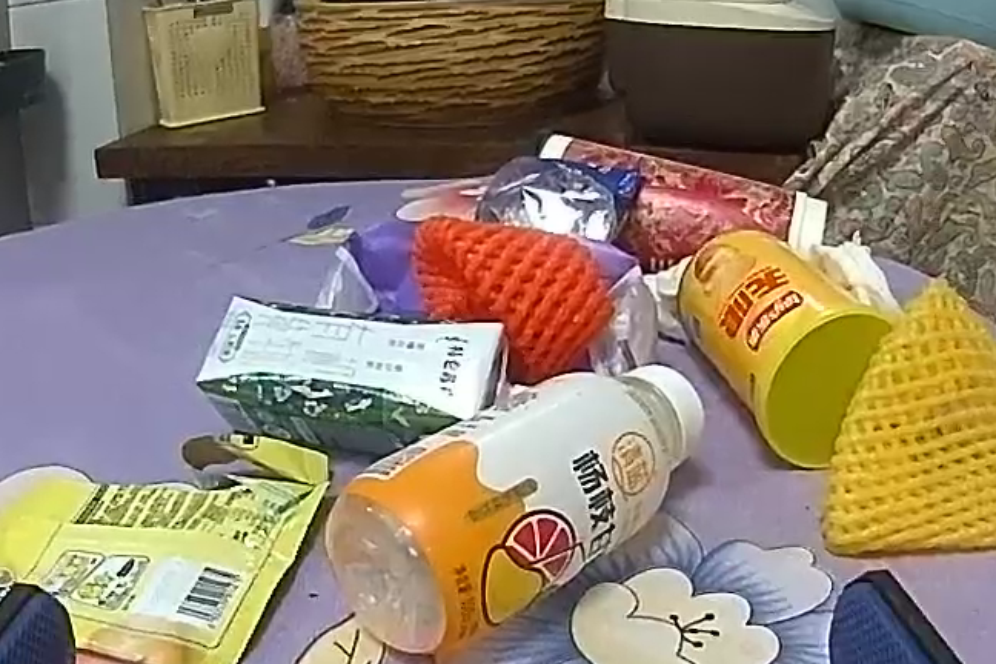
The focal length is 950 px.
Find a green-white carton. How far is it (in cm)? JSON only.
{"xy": [351, 371], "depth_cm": 36.0}
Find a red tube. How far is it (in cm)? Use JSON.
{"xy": [681, 209], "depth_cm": 49.3}
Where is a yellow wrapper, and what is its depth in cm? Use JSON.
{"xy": [128, 555], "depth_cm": 31.0}
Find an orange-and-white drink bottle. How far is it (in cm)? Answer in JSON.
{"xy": [504, 501], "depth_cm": 26.0}
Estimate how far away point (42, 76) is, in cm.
104.4
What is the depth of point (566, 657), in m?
0.271
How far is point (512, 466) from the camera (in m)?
0.269
